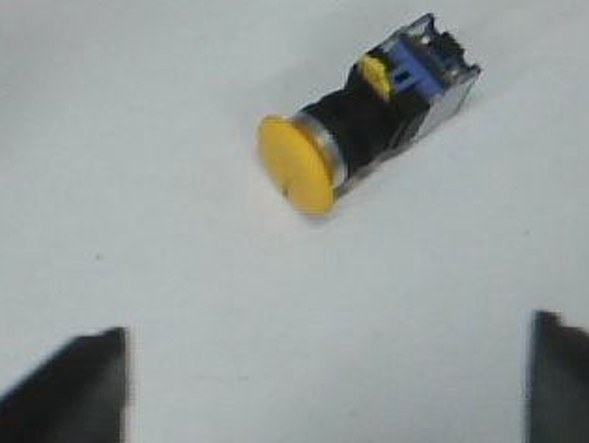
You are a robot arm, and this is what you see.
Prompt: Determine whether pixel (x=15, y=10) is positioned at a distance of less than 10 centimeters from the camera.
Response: No.

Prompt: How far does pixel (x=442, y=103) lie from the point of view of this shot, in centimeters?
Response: 31.3 centimeters.

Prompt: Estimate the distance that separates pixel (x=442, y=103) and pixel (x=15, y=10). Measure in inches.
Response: 6.3 inches.

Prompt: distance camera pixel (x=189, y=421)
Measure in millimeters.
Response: 296 millimeters.

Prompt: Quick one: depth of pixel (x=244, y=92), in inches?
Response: 13.3 inches.

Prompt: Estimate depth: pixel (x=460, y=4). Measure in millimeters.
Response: 362 millimeters.

